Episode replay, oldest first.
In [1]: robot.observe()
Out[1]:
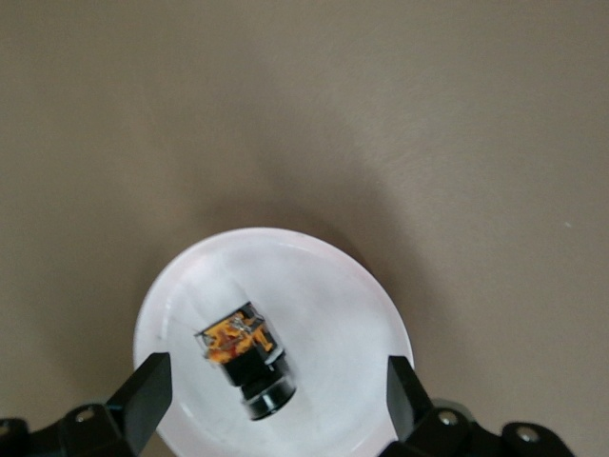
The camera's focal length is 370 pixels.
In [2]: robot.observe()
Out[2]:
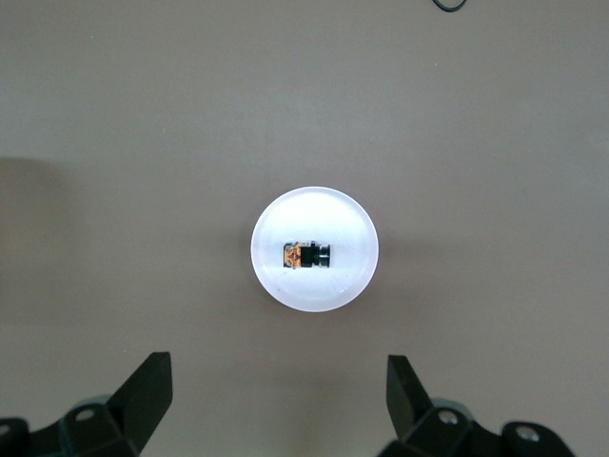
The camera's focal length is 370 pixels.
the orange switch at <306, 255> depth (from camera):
0.520 meters.
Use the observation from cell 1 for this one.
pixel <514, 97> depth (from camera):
0.214 meters.
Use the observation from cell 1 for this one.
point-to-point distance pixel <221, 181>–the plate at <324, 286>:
0.098 meters.
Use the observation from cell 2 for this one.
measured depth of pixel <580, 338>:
0.558 meters.
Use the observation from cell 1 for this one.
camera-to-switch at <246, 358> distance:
0.224 meters.
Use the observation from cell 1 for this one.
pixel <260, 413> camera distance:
0.222 meters.
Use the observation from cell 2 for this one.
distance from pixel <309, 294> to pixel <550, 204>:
0.375 meters.
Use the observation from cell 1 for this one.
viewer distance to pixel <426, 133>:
0.224 meters.
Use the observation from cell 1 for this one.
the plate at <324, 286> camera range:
0.235 meters.
